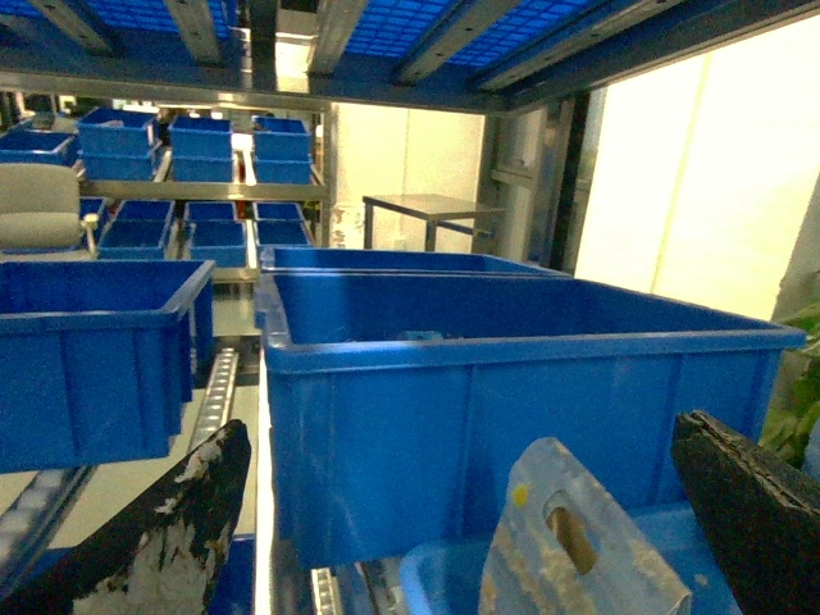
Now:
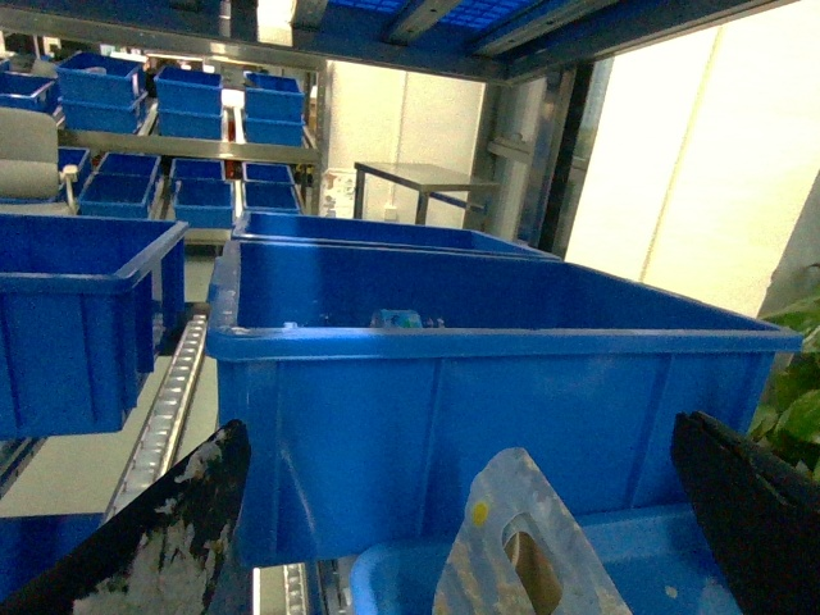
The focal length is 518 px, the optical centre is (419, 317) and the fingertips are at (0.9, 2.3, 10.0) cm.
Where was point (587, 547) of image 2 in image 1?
[618, 509]
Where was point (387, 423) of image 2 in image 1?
[427, 428]
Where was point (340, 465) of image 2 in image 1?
[386, 470]
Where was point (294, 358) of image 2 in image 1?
[344, 369]
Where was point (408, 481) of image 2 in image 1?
[447, 482]
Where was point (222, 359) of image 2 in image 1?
[281, 372]
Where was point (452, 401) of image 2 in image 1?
[485, 405]
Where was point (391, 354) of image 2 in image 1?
[430, 362]
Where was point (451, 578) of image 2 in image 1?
[496, 559]
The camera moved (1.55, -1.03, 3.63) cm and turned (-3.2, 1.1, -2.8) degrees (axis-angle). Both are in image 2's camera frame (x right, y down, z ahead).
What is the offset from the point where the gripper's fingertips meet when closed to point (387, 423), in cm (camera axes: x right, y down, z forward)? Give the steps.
Same point in image 1: (427, 428)
Lens distortion: small
With the camera's turn undone = (427, 428) rotated by (3.2, -1.1, 2.8) degrees = (412, 398)
Disparity in x = 412 - 387 = 25 px
Pixels from centre = 412 - 419 = -7 px
Depth = (focal length * move right - pixels from centre * move ahead) / disparity = (518 * 1.55 - (-7) * 3.63) / 25 = (802.9 - (-25.41)) / 25 = 828.31 / 25 = 33.1 cm
Right of the camera = (x - centre x) * depth / focal length = (387 - 419) * 33.1 / 518 = -2.0 cm
Down from the camera = (y - centre y) * depth / focal length = (423 - 317) * 33.1 / 518 = 6.8 cm
Offset = (right, down, depth) - fingertips = (-2.0, 6.8, 33.1) - (0.9, 2.3, 10.0) = (-2.9, 4.5, 23.1) cm
If I closed now, would that point be between the fingertips? no
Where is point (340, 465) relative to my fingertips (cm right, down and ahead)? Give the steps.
Same point in image 1: (386, 470)
Lens distortion: small
With the camera's turn undone = (386, 470) rotated by (3.2, -1.1, 2.8) degrees = (370, 437)
Disparity in x = 370 - 340 = 30 px
Pixels from centre = 370 - 419 = -49 px
Depth = (focal length * move right - pixels from centre * move ahead) / disparity = (518 * 1.55 - (-49) * 3.63) / 30 = (802.9 - (-177.87)) / 30 = 980.77 / 30 = 32.7 cm
Right of the camera ~ -5.0 cm
Down from the camera ~ 9.5 cm
Offset = (right, down, depth) - fingertips = (-5.0, 9.5, 32.7) - (0.9, 2.3, 10.0) = (-5.9, 7.2, 22.7) cm
If I closed now, would that point be between the fingertips? no
